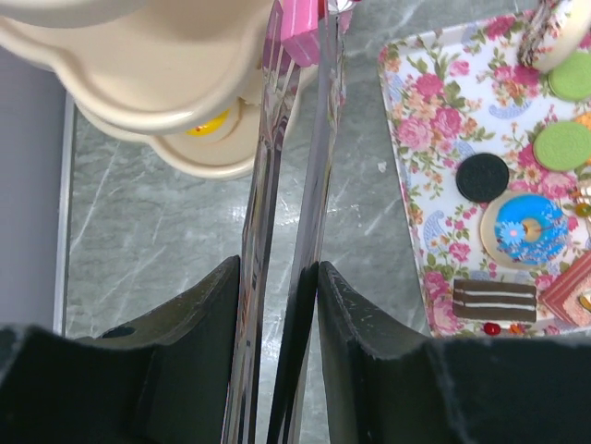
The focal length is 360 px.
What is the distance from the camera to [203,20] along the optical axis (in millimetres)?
238

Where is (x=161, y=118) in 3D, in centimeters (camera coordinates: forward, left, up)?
(23.3, 8.6, 6.8)

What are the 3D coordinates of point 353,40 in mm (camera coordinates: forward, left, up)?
(363, -60, 186)

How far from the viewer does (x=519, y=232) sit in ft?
0.996

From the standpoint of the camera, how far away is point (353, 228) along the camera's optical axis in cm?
35.7

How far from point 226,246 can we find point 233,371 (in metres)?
0.244

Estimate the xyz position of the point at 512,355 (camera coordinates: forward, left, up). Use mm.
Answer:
(33, -20, -12)

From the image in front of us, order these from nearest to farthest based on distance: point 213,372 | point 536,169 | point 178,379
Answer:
point 178,379, point 213,372, point 536,169

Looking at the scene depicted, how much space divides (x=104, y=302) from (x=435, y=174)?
1.185 feet

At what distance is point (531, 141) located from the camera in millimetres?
340

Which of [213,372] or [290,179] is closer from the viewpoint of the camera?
[213,372]

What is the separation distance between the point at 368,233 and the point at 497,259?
118 mm

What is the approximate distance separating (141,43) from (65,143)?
0.740 feet

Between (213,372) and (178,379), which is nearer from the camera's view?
(178,379)

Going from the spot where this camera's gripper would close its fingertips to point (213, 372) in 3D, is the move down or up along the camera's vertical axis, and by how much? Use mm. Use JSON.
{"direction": "down", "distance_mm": 23}

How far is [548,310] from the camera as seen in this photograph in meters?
0.335

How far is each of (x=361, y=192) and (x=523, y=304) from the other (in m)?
0.173

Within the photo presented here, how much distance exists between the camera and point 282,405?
12.5cm

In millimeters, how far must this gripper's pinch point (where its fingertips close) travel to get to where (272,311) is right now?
224

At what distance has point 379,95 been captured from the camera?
35.9cm

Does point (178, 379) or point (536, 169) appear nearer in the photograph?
point (178, 379)

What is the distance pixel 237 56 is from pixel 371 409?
22.6 centimetres

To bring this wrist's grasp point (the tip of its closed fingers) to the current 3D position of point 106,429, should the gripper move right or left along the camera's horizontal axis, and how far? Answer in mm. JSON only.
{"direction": "left", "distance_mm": 21}

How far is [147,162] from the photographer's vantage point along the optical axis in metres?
0.378

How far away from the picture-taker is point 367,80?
14.19 inches

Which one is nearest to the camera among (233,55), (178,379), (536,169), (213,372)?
(178,379)

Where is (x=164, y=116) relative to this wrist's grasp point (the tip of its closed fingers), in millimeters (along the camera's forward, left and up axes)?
(84, 78, 88)
